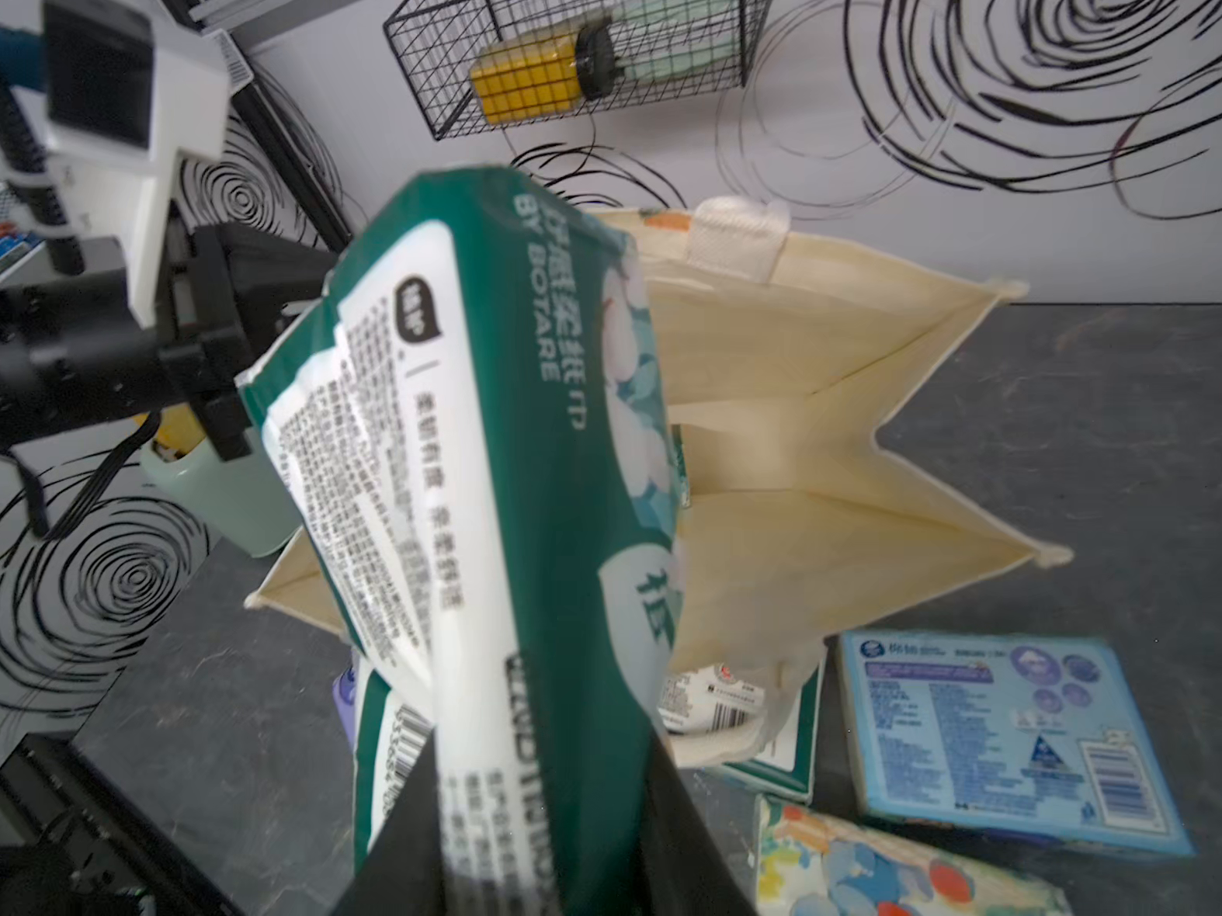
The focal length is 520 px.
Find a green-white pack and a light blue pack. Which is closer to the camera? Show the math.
Green-white pack: pixel (455, 403), depth ≈ 6.2 cm
Light blue pack: pixel (998, 733), depth ≈ 29.1 cm
Compare the depths: 6.2 < 29.1
Closer: green-white pack
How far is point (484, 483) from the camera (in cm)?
6.1
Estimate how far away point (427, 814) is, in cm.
6.9
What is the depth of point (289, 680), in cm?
53.9
